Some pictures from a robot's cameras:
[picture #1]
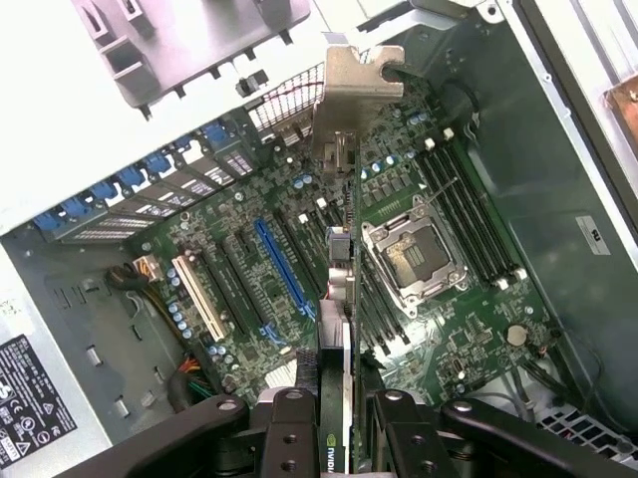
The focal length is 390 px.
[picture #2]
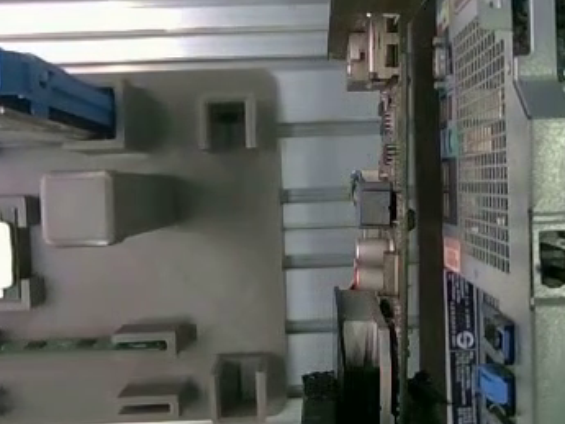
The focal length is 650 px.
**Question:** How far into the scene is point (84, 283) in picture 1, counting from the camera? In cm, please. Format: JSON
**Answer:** {"estimate_cm": 28.3}

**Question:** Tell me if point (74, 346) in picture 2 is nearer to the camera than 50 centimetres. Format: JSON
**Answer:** {"estimate": true}

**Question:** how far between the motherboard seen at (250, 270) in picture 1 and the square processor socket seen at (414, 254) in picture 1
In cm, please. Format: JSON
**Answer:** {"estimate_cm": 15.6}

